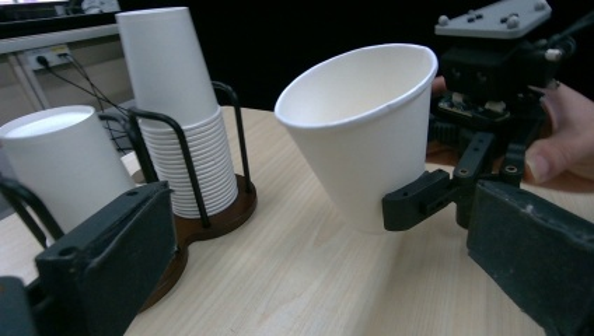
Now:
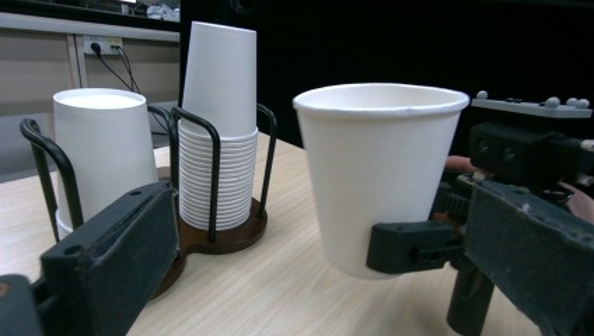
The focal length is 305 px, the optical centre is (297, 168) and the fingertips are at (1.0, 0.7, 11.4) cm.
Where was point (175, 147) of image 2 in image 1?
[142, 149]
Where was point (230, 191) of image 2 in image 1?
[210, 175]
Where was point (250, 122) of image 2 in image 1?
[209, 103]
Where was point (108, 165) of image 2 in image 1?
[78, 185]
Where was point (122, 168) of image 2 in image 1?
[95, 183]
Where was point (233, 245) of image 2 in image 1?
[229, 225]
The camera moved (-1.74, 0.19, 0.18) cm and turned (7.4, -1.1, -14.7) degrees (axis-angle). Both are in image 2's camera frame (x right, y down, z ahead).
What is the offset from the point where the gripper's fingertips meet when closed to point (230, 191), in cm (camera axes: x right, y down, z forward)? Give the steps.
Match in image 1: (210, 175)
Lens distortion: small
With the camera's turn undone = (210, 175) rotated by (-7.4, 1.1, 14.7) degrees = (212, 192)
Parallax in x = 212 - 230 = -18 px
Pixels from centre = 212 - 297 = -85 px
Depth = (focal length * move right - pixels from centre * move ahead) / parallax = (305 * (-1.74) - (-85) * 0.18) / (-18) = (-530.7 - (-15.3)) / (-18) = -515.4 / (-18) = 28.6 cm
Right of the camera = (x - centre x) * depth / focal length = (230 - 297) * 28.6 / 305 = -6.3 cm
Down from the camera = (y - centre y) * depth / focal length = (191 - 168) * 28.6 / 305 = 2.2 cm
Offset = (right, down, depth) - fingertips = (-6.3, 2.2, 28.6) - (1.0, 0.7, 11.4) = (-7.3, 1.5, 17.2) cm
Would the fingertips close on that exact spot? no
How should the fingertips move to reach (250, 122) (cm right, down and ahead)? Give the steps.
Match in image 1: (209, 103)
Lens distortion: small
With the camera's turn undone = (209, 103) rotated by (-7.4, 1.1, 14.7) degrees = (231, 124)
Parallax in x = 231 - 250 = -19 px
Pixels from centre = 231 - 297 = -66 px
Depth = (focal length * move right - pixels from centre * move ahead) / parallax = (305 * (-1.74) - (-66) * 0.18) / (-19) = (-530.7 - (-11.88)) / (-19) = -518.82 / (-19) = 27.3 cm
Right of the camera = (x - centre x) * depth / focal length = (250 - 297) * 27.3 / 305 = -4.2 cm
Down from the camera = (y - centre y) * depth / focal length = (122 - 168) * 27.3 / 305 = -4.1 cm
Offset = (right, down, depth) - fingertips = (-4.2, -4.1, 27.3) - (1.0, 0.7, 11.4) = (-5.2, -4.8, 15.9) cm
Would the fingertips close on that exact spot? no
